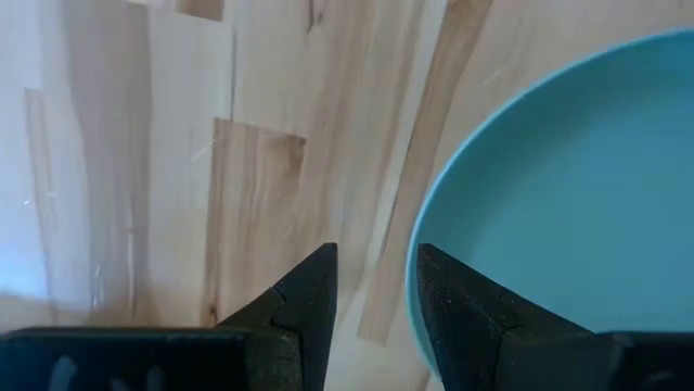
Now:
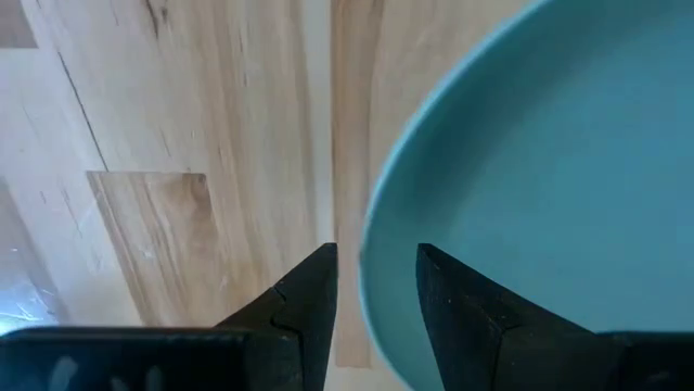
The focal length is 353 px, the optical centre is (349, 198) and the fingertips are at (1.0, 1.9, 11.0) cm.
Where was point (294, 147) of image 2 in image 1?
[381, 134]
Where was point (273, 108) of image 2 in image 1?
[375, 101]
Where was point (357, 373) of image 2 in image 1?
[372, 347]
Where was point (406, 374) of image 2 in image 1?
[429, 353]
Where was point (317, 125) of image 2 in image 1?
[403, 121]
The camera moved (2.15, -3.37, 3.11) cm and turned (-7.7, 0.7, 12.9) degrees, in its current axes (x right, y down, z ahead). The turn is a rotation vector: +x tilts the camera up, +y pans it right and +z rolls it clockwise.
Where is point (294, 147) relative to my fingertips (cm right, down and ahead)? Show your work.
Match in image 1: (381, 134)
Lens distortion: small
Corrected for the turn = (381, 134) rotated by (7.7, -0.7, -12.9) degrees = (357, 79)
Shift in y = 79 - 147 = -68 px
Pixels from centre = 79 - 198 = -119 px
Depth = (focal length × move down - pixels from centre × move ahead) / shift = (353 × (-3.37) - (-119) × 3.11) / (-68) = (-1189.61 - (-370.09)) / (-68) = -819.52 / (-68) = 12.1 cm
Right of the camera = (x - centre x) × depth / focal length = (294 - 349) × 12.1 / 353 = -1.9 cm
Down from the camera = (y - centre y) × depth / focal length = (147 - 198) × 12.1 / 353 = -1.7 cm
Offset = (right, down, depth) - fingertips = (-1.9, -1.7, 12.1) - (1.0, 1.9, 11.0) = (-2.9, -3.6, 1.1) cm
Between the fingers? no
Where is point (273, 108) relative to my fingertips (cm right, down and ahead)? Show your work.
Match in image 1: (375, 101)
Lens distortion: small
Corrected for the turn = (375, 101) rotated by (7.7, -0.7, -12.9) degrees = (343, 45)
Shift in x = 343 - 273 = 70 px
Pixels from centre = 343 - 349 = -6 px
Depth = (focal length × move right - pixels from centre × move ahead) / shift = (353 × 2.15 - (-6) × 3.11) / 70 = (758.95 - (-18.66)) / 70 = 777.61 / 70 = 11.1 cm
Right of the camera = (x - centre x) × depth / focal length = (273 - 349) × 11.1 / 353 = -2.4 cm
Down from the camera = (y - centre y) × depth / focal length = (108 - 198) × 11.1 / 353 = -2.8 cm
Offset = (right, down, depth) - fingertips = (-2.4, -2.8, 11.1) - (1.0, 1.9, 11.0) = (-3.4, -4.7, 0.1) cm
Between the fingers? no
